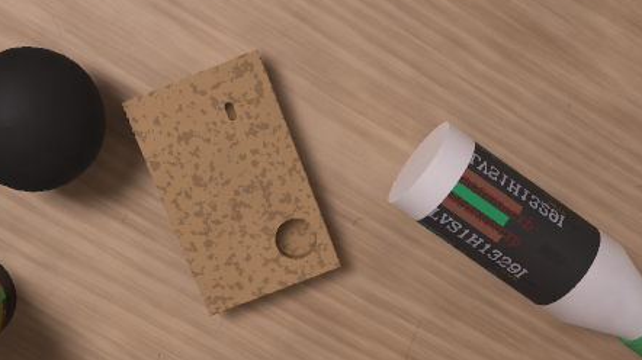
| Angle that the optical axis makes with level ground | 83 deg |
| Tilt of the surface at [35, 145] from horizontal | 25 deg |
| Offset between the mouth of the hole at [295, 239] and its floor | 1.1 centimetres |
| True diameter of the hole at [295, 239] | 2.1 centimetres |
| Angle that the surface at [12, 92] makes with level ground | 23 deg |
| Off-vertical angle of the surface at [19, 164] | 56 deg |
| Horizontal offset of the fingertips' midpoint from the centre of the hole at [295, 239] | 2.0 centimetres |
